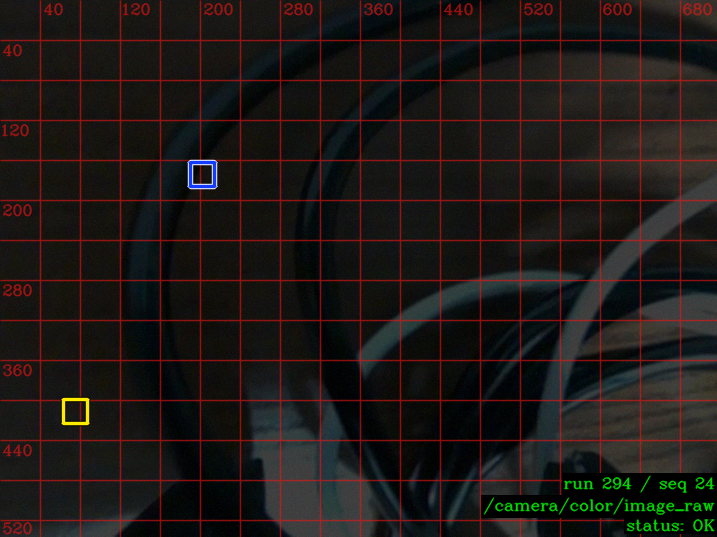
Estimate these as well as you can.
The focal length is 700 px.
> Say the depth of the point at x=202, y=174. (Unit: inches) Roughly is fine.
about 4 inches
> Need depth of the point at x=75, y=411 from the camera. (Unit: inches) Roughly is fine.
about 4 inches
